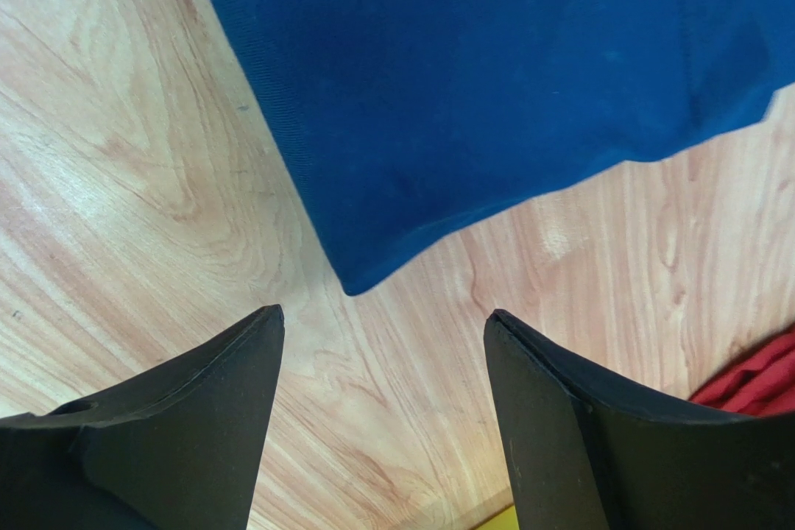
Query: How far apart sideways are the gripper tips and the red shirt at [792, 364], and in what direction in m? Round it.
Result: Best guess: 0.30 m right.
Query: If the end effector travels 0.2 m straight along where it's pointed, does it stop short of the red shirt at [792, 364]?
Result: No
